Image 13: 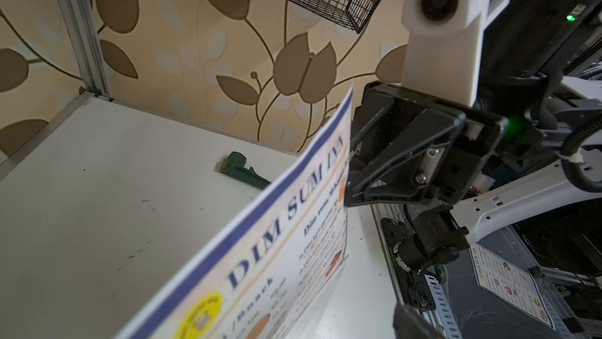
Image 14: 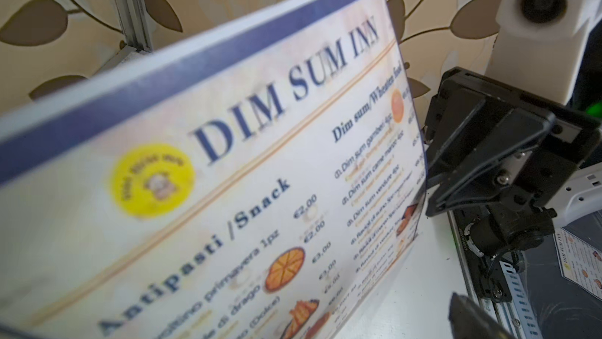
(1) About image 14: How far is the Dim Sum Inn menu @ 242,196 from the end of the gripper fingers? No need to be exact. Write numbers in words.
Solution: Six centimetres.
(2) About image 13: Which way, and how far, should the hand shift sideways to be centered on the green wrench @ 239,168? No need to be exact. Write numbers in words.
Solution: Ten centimetres left.
